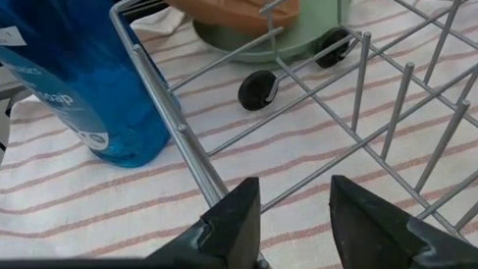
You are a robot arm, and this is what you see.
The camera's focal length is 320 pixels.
alignment offset from the gripper axis to the bottle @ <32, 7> (mm; positive means left and up):
[159, 63]
lateral gap from the fingertips to the white sticker @ <4, 36> (mm; positive means left):
181
the white sticker @ <4, 36> vertical misalignment, end effector frame (mm; positive means up):
46
the bottle depth along approach from the gripper tips (mm):
118
fingertips to the white sticker @ <4, 36> along approach axis (mm):
116
